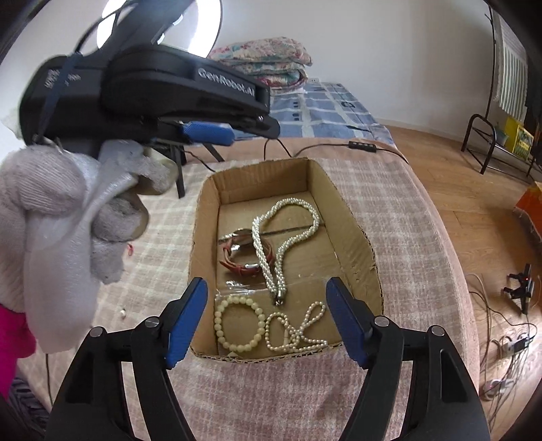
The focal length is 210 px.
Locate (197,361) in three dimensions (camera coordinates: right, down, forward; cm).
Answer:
(-7.5, 14.8, 18.3)

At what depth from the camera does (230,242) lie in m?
0.26

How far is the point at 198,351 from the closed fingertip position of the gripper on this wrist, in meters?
0.09

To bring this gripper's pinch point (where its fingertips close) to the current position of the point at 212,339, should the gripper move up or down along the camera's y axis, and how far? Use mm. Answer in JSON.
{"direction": "down", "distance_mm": 78}

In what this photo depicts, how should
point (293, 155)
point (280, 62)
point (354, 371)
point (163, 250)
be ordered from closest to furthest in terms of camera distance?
1. point (354, 371)
2. point (163, 250)
3. point (293, 155)
4. point (280, 62)

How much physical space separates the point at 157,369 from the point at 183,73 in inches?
4.24

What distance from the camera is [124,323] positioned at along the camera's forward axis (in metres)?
0.21

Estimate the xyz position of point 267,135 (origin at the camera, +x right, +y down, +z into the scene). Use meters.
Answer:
(0.001, -0.072, 0.155)

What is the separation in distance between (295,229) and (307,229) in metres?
0.02

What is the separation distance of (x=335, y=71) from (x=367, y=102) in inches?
13.13

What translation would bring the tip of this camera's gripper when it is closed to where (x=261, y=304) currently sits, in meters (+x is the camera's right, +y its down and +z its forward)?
(-0.007, 0.050, 0.087)

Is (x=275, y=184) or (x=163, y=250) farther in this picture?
(x=275, y=184)

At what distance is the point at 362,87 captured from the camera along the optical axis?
1155mm

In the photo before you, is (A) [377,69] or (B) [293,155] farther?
(A) [377,69]

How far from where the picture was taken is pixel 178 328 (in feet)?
0.24

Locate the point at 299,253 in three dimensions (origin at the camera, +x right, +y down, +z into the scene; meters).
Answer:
(0.041, 0.036, 0.261)

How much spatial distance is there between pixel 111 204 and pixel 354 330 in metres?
0.12

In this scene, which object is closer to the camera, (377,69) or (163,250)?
(163,250)

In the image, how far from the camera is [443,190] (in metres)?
0.78

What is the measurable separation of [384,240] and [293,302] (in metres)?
0.15

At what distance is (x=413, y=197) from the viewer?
0.30 meters

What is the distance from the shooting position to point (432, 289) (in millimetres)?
191

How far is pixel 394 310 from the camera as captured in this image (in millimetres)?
192

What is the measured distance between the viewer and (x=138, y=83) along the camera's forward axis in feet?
0.17

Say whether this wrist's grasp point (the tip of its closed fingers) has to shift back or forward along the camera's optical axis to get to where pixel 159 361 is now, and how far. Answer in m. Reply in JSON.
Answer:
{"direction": "back", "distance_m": 0.076}

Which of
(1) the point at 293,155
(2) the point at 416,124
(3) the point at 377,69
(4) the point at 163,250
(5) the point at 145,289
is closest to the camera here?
(5) the point at 145,289

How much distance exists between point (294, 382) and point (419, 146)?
5.060 ft
